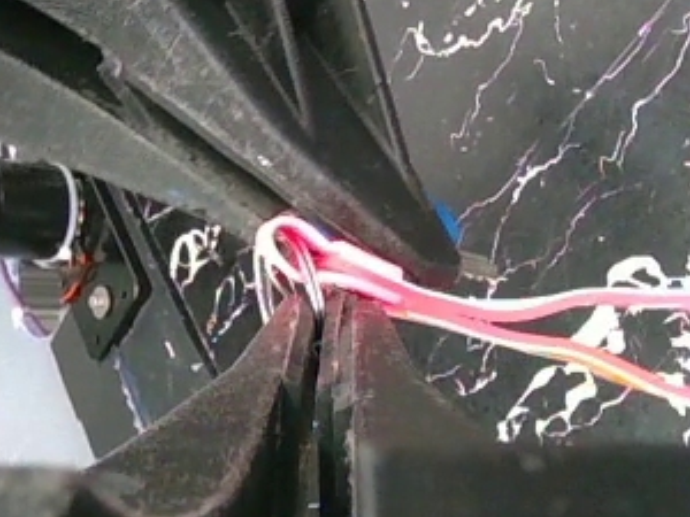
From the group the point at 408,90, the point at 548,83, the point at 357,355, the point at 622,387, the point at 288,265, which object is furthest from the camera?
the point at 408,90

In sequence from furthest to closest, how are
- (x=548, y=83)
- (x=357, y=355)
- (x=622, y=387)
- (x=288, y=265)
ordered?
(x=548, y=83) > (x=622, y=387) > (x=288, y=265) > (x=357, y=355)

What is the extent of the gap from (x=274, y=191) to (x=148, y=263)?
379 millimetres

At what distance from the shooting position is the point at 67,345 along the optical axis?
23.48 inches

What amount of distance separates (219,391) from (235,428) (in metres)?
0.012

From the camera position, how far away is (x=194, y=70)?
6.05 inches

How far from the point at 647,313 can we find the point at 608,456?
0.282 meters

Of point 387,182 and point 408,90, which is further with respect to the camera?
point 408,90

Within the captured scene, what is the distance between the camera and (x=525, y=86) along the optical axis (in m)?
0.342

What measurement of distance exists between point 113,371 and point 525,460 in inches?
21.26

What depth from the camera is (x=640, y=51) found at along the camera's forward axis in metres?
0.307

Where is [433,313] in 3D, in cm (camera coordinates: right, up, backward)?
(1.5, -0.9, -15.7)

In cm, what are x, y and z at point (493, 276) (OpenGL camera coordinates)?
(5.7, -0.7, -34.9)

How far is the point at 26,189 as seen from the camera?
55.1cm

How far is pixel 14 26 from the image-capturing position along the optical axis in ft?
0.527

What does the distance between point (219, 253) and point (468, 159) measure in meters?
0.169

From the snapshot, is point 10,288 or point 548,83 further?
point 10,288

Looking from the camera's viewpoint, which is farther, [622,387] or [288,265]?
[622,387]

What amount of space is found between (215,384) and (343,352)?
0.85 inches

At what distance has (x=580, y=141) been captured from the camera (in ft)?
1.061

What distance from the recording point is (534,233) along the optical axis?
1.101 feet

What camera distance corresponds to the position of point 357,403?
0.096 metres

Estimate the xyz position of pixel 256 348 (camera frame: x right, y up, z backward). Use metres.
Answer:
(-0.011, -0.011, -0.116)
